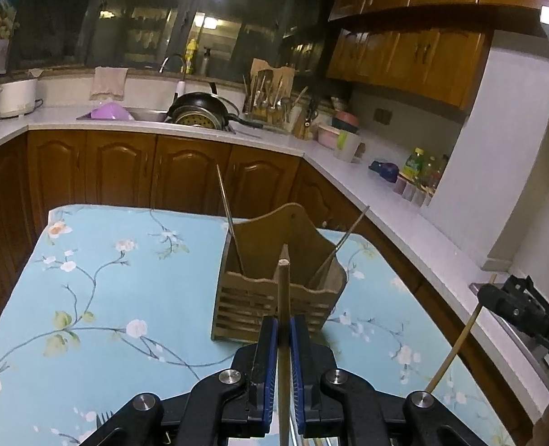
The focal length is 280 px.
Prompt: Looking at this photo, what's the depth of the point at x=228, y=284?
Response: Looks like 30.0 centimeters.

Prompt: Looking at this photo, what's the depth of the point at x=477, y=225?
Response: Looks like 76.1 centimeters.

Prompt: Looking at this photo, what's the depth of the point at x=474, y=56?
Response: Looks like 70.3 centimeters.

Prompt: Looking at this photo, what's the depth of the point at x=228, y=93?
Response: Looks like 155.1 centimeters.

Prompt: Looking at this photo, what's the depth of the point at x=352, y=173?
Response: Looks like 122.6 centimeters.

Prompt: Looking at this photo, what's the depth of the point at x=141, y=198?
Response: Looks like 125.7 centimeters.

